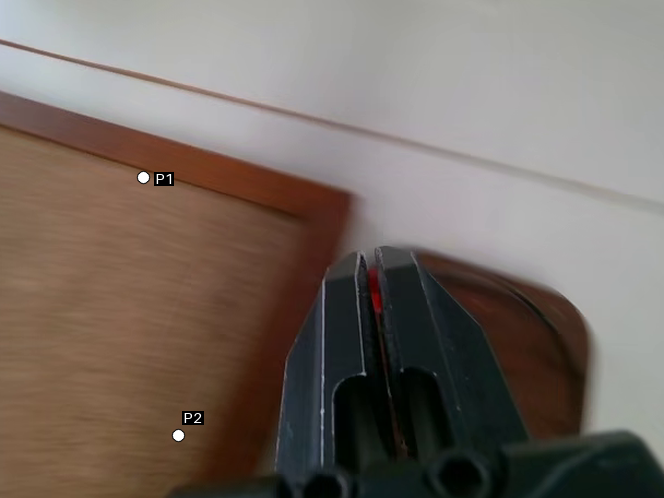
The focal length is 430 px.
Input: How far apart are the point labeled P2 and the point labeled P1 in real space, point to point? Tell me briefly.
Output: Close to 3.8 inches.
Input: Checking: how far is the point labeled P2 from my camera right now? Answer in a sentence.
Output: I'd say 5.1 inches.
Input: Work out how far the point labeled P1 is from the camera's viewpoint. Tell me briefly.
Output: 6.6 inches from the camera.
